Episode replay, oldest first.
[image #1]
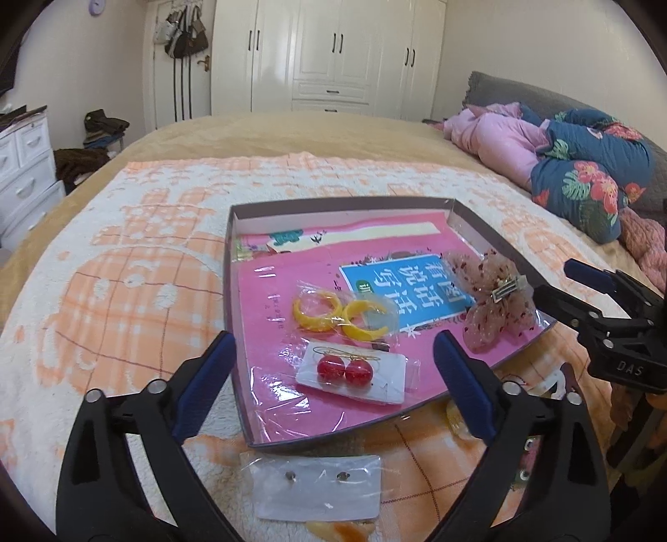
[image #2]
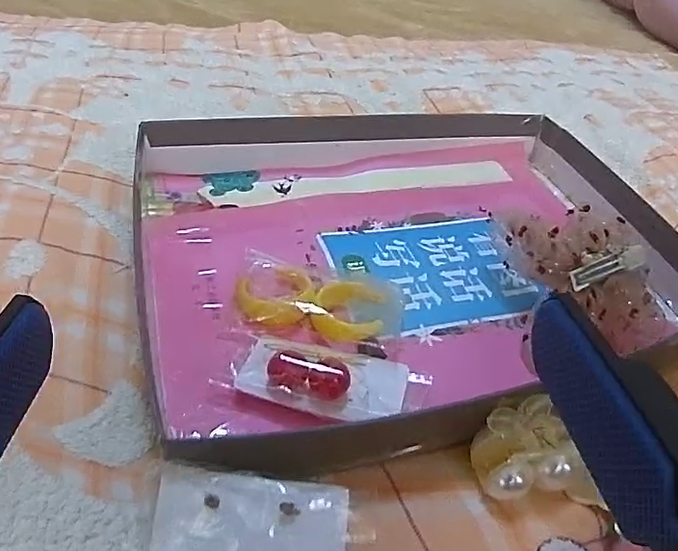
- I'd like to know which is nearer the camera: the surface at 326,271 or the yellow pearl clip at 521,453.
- the yellow pearl clip at 521,453
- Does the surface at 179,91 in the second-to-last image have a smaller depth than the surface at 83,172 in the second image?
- no
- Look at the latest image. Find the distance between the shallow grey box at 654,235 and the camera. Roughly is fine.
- 34 centimeters
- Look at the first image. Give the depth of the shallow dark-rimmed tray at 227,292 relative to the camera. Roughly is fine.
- 16 centimeters
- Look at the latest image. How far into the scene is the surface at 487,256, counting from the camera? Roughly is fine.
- 34 centimeters
